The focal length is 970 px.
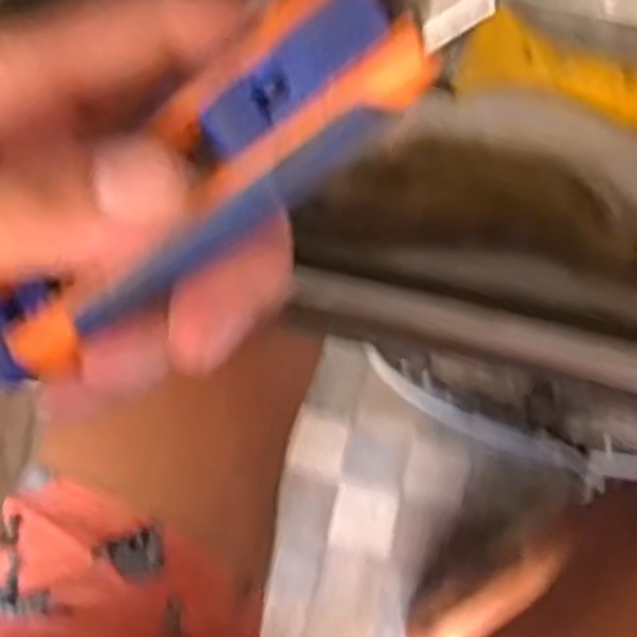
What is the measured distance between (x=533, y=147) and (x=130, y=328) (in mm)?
271

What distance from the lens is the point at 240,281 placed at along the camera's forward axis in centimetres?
20.3

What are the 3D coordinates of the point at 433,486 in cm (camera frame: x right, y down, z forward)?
(13.0, 18.9, 111.8)

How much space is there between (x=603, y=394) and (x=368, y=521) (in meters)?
0.297

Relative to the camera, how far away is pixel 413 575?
1.091m

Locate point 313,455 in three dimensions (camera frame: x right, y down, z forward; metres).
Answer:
(-0.006, 0.157, 1.131)

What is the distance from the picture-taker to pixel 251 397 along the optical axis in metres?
0.575

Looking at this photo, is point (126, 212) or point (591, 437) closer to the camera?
point (126, 212)

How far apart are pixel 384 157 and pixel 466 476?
741 millimetres

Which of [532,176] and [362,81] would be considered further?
[532,176]

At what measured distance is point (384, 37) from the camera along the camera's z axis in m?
0.166

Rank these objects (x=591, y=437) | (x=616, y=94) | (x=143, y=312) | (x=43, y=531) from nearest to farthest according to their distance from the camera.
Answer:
(x=143, y=312)
(x=616, y=94)
(x=43, y=531)
(x=591, y=437)

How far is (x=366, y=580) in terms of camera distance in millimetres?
1098

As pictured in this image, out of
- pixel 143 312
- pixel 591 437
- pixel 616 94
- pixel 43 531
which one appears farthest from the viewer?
pixel 591 437

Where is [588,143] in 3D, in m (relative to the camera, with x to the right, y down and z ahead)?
(0.120, -0.078, 0.432)

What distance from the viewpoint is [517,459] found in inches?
43.76

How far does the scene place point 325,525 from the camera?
1.117m

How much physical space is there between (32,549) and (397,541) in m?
0.614

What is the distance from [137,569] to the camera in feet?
1.815

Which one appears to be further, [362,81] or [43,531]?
[43,531]

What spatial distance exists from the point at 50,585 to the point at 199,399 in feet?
0.430

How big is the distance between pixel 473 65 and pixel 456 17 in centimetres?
26.7

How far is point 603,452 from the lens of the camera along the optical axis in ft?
3.526
